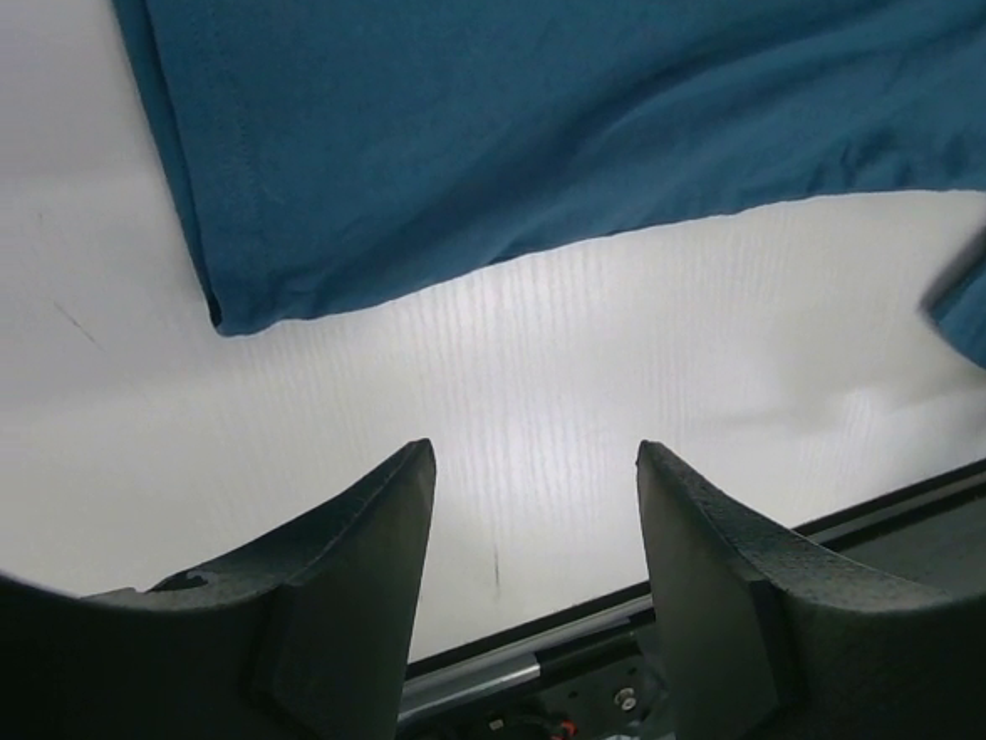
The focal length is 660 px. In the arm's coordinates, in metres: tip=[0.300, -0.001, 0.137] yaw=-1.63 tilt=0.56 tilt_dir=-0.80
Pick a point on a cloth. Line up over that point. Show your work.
Cloth: at (378, 131)
Spot straight below the gripper: (409, 298)
Offset right in the picture ≈ -0.004 m
Offset up in the picture ≈ 0.057 m
Picture right, in the arm's axes = (cos(yaw), sin(yaw)) = (cos(-1.63), sin(-1.63)) = (-0.059, -0.998)
Picture up, in the arm's axes = (-sin(yaw), cos(yaw)) = (0.998, -0.059)
Move = offset right · picture right + offset up · picture up = -0.004 · (-0.059, -0.998) + 0.057 · (0.998, -0.059) = (0.057, 0.001) m
Goal = tip + move = (0.300, -0.001) + (0.057, 0.001) = (0.357, 0.000) m
Distance to move = √(0.057² + 0.001²) = 0.057 m
Lined up before moving (within 0.02 m)? 0.057 ≥ 0.02, so no
